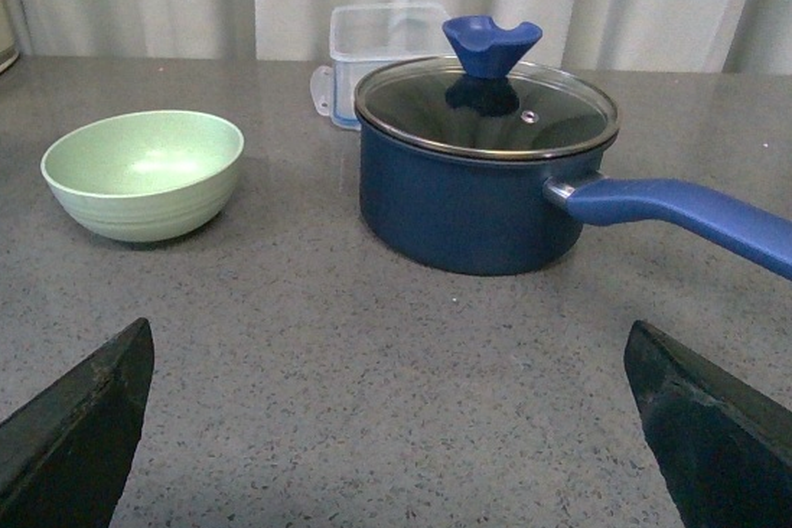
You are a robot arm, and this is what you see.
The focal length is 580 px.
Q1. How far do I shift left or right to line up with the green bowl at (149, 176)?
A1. left: 0.148 metres

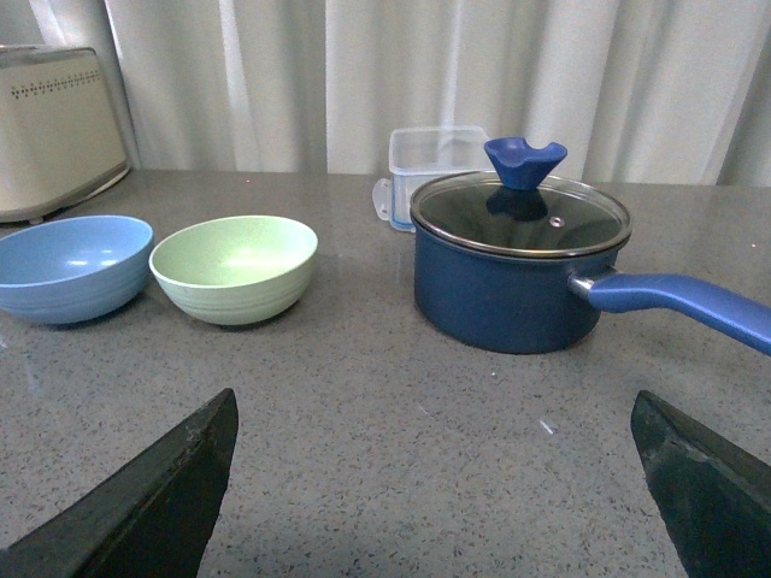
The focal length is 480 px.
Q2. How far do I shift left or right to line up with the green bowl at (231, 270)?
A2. left: 0.150 metres

